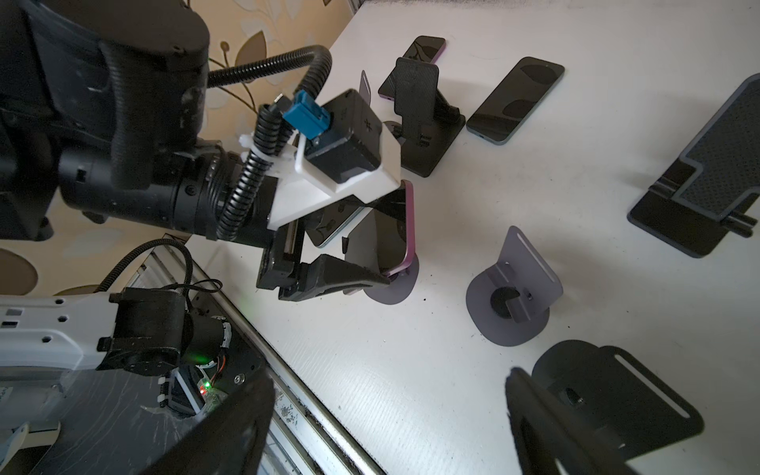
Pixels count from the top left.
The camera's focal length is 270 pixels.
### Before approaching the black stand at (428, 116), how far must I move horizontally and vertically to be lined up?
right: 2.1 inches, up: 2.3 inches

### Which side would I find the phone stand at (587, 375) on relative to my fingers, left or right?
right

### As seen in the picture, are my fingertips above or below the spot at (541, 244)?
below

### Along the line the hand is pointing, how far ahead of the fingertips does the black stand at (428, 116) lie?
12.6 inches

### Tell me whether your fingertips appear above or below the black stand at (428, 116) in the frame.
below

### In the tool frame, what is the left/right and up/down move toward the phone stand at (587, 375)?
right: 5.7 inches, down: 3.4 inches

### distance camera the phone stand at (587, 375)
7.6 inches

